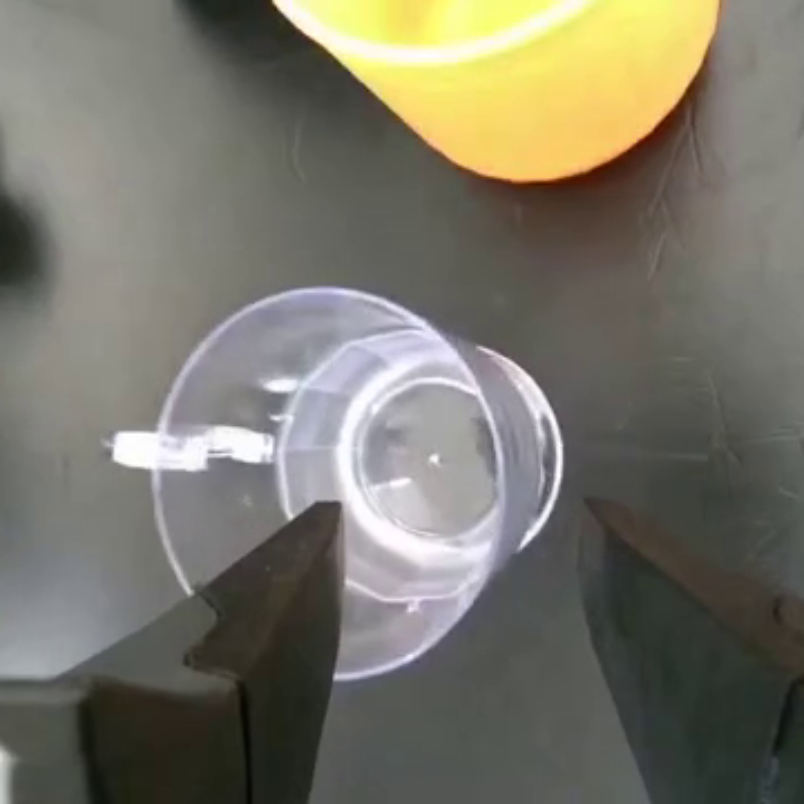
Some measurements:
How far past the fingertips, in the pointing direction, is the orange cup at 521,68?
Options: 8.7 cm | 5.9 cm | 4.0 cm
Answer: 4.0 cm
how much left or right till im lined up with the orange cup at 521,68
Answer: right by 1.2 cm
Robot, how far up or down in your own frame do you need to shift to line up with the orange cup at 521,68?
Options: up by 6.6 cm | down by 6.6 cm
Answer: up by 6.6 cm
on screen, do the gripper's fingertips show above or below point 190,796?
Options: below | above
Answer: above
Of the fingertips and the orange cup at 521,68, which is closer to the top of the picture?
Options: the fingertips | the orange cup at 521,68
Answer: the orange cup at 521,68
